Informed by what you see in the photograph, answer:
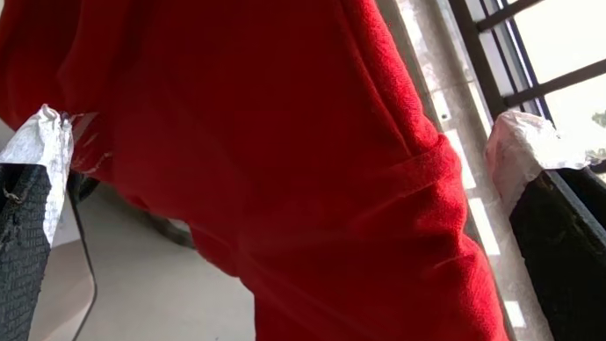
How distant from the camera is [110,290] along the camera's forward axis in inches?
37.14

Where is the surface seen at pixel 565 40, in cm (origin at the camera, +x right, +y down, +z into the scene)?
(38.6, -19.4, 88.8)

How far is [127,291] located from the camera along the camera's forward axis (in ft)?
3.13

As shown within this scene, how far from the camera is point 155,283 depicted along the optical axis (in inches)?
38.52

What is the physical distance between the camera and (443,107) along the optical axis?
96.0cm

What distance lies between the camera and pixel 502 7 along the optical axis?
0.99 m

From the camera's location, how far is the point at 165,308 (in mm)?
978

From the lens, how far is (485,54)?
948mm

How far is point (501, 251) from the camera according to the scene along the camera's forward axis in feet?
3.01

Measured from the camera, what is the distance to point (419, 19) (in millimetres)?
983
